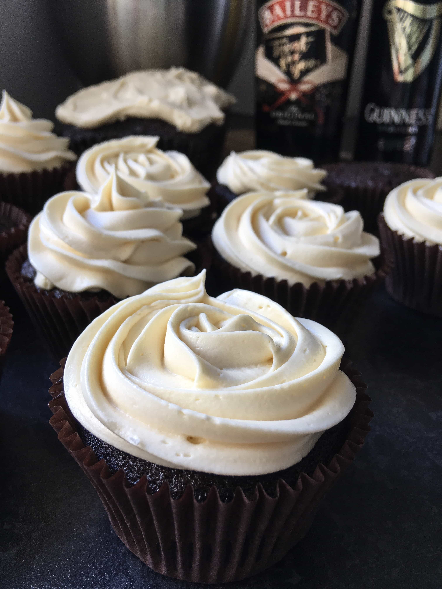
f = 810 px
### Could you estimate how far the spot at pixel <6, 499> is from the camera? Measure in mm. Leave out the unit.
198

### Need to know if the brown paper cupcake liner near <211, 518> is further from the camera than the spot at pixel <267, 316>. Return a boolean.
false

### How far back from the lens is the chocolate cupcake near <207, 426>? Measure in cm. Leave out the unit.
16.1

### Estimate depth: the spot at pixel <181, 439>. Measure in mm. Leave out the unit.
163

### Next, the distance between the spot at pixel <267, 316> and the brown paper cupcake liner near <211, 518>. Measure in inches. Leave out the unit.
2.0

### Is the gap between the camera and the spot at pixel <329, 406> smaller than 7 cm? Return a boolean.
false

